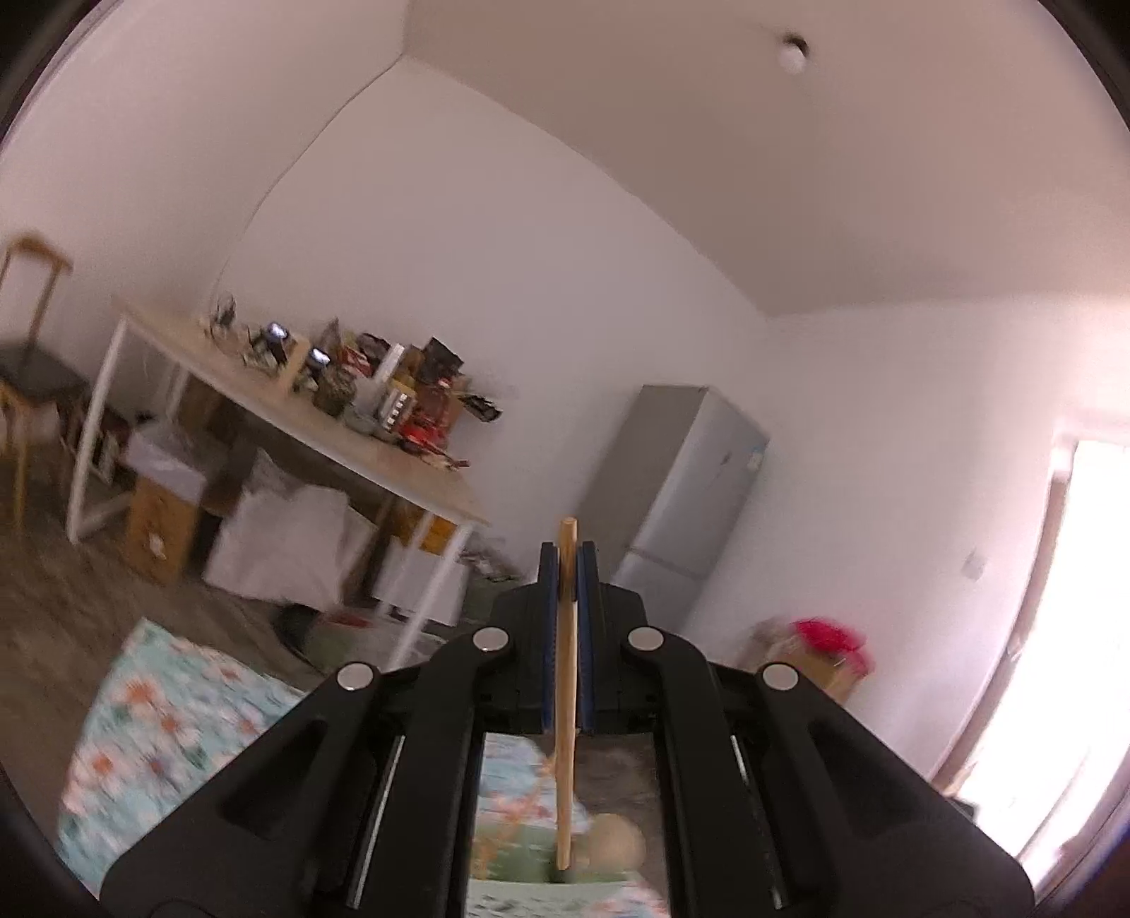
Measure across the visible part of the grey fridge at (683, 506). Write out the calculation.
Physical size ≈ 84.4 cm
Opposite edges: (600, 465), (731, 531)
Size in the image = sqrt((731 - 600)^2 + (531 - 465)^2) = 147 px
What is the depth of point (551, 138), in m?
2.272
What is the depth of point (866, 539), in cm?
163.8
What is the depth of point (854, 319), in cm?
223.0
